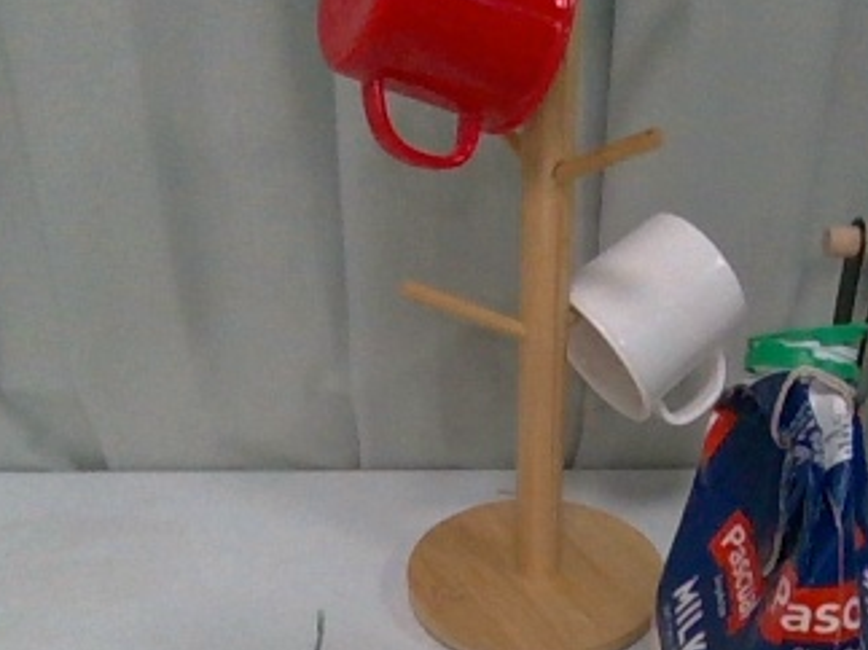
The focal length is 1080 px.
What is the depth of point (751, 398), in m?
0.289
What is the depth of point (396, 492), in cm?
59.4
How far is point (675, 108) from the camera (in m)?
0.479
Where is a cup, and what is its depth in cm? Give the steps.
Position in the image: (657, 307)
Endpoints: (589, 383), (730, 270)
Apparent size = sqrt((730 - 589)^2 + (383 - 270)^2) = 181 px
Physical size: about 7.9 cm
Distance from the camera = focal length * physical size / apparent size = 1080 * 7.9 / 181 = 47.1 cm
